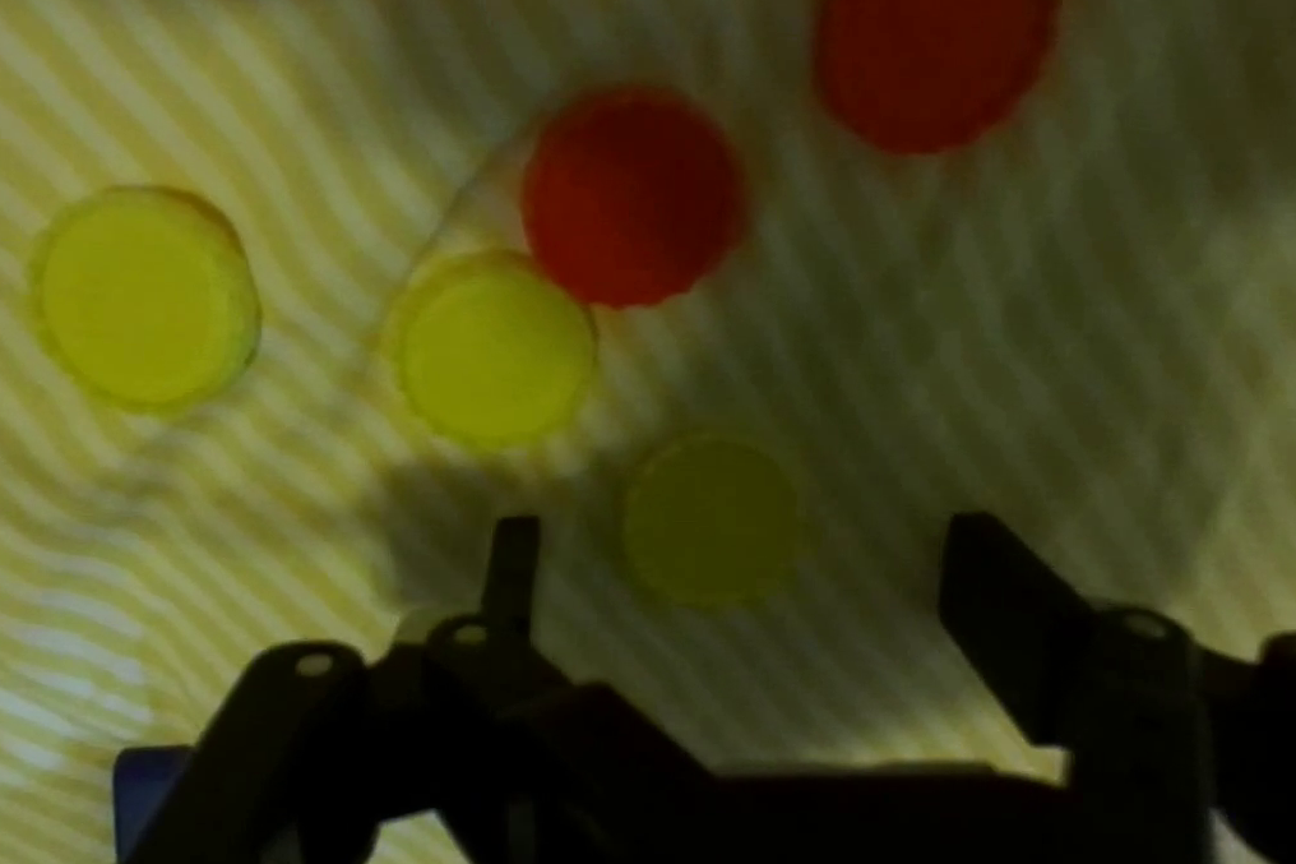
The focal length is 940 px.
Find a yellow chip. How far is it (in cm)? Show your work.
Location: (714, 517)
Endpoints: (619, 520), (806, 520)
Apparent size = 806 − 619 = 187 px
Physical size ≈ 3.2 cm
Distance from the camera = focal length × physical size / apparent size = 940 × 3.2 / 187 = 16.1 cm
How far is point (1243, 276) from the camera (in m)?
0.140
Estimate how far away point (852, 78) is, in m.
0.127
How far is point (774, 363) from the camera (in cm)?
14.8
